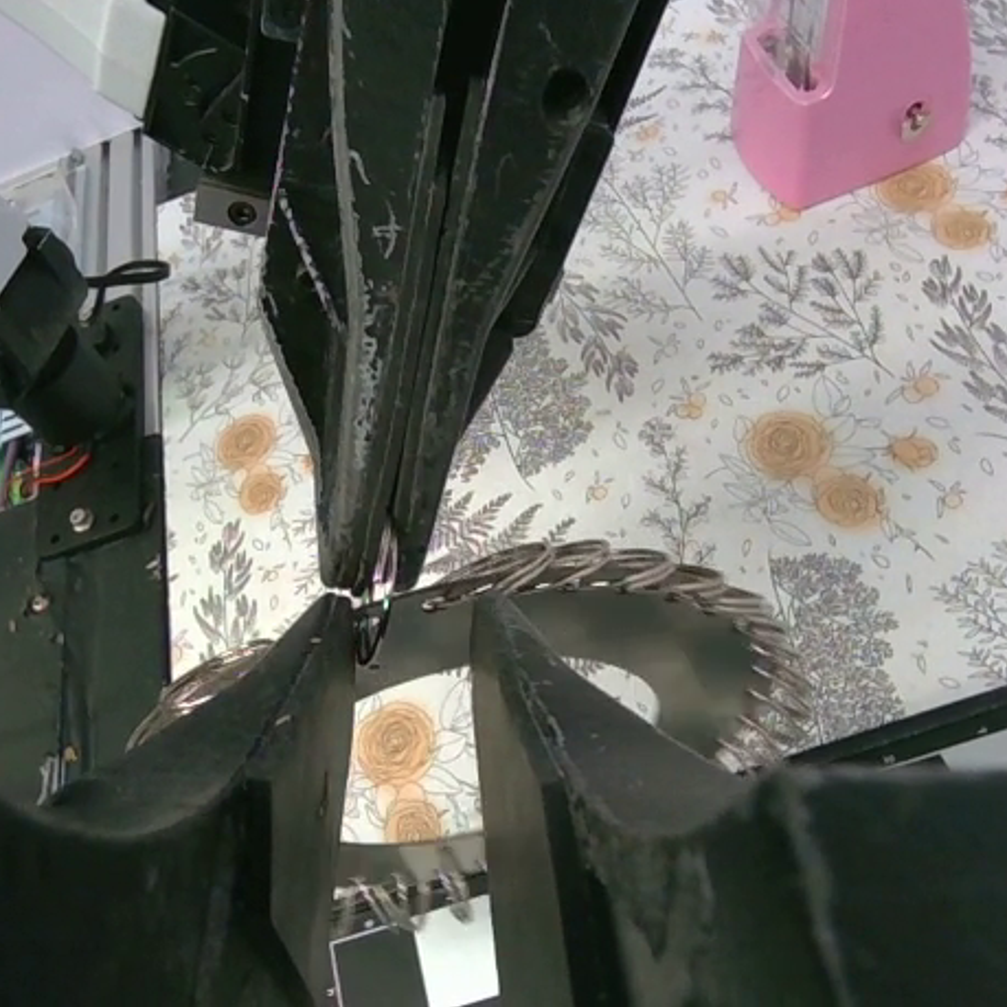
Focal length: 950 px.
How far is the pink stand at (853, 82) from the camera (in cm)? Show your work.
Physical size ≈ 11.7 cm
Edges: (738, 82), (968, 82)
Size in pixels = 968 - 738 = 230 px
Distance from the camera = focal length * physical size / size in pixels = 950 * 11.7 / 230 = 48.3 cm
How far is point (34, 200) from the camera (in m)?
0.78
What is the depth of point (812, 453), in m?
0.46
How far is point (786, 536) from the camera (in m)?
0.44
